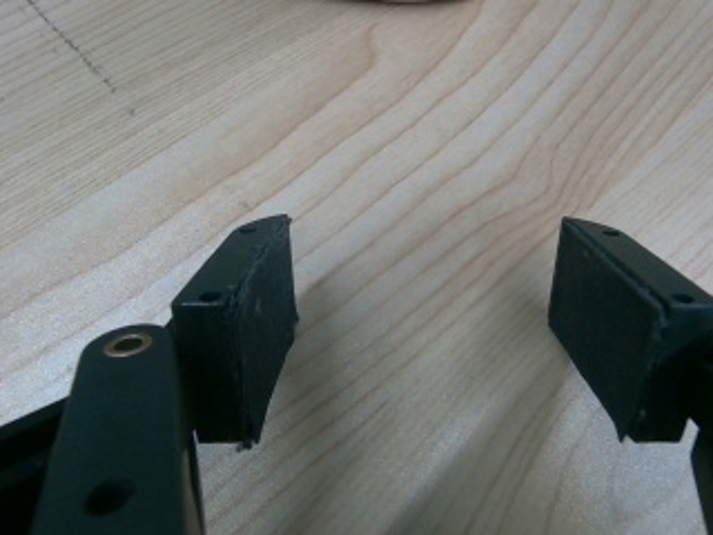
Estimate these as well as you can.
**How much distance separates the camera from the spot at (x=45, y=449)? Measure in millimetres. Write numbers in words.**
sixty-seven millimetres

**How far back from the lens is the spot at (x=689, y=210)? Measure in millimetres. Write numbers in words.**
one hundred sixteen millimetres

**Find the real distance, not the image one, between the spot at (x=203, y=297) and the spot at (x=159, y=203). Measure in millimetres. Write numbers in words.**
sixty-two millimetres

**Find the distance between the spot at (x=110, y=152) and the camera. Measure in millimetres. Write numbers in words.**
one hundred thirty-one millimetres

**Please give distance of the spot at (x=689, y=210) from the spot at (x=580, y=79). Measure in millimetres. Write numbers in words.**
fifty millimetres

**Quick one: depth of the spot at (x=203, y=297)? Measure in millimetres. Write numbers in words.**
seventy-one millimetres

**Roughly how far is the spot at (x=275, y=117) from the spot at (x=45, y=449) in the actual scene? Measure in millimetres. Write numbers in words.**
ninety-six millimetres

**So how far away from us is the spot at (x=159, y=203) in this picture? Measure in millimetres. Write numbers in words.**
one hundred twenty-three millimetres

